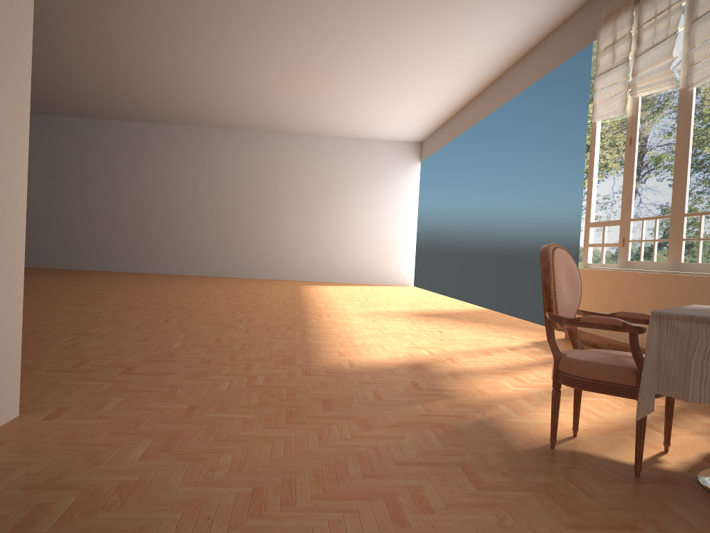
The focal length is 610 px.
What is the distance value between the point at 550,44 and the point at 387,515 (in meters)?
8.03

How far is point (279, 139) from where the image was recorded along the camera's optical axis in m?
16.7

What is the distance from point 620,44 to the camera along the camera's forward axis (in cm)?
631

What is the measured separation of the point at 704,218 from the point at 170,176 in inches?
553

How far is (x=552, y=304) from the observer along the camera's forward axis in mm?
2747

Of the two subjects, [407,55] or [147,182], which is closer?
[407,55]

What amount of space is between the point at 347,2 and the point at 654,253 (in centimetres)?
485

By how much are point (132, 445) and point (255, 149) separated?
14.8 meters

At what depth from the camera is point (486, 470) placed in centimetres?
243

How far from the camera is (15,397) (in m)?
2.79

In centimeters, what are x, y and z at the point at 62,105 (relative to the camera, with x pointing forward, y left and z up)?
(1484, 705, 405)

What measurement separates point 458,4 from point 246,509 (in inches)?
285

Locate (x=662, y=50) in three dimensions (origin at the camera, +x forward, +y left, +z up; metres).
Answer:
(5.51, -2.75, 2.00)

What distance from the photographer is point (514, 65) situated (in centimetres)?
984

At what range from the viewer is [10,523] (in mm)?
1772

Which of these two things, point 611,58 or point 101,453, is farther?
point 611,58

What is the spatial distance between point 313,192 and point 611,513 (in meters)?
15.2

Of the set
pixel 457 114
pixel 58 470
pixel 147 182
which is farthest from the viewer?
pixel 147 182

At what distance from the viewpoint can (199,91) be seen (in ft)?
41.9

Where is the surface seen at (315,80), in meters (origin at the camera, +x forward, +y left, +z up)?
(11.42, 0.74, 3.60)

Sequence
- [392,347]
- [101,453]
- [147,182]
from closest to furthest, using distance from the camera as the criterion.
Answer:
1. [101,453]
2. [392,347]
3. [147,182]

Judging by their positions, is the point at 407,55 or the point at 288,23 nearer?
the point at 288,23

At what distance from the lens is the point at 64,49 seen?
10.4 metres
